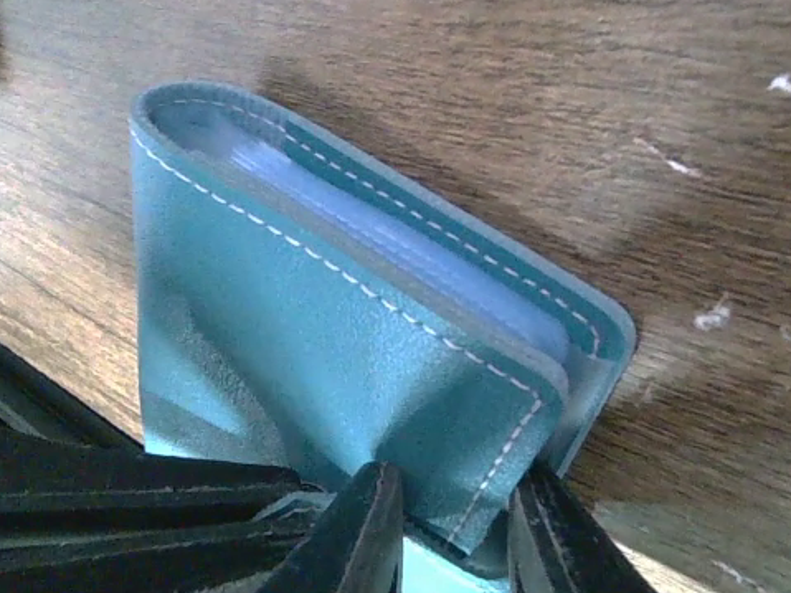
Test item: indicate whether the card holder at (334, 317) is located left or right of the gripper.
Left.
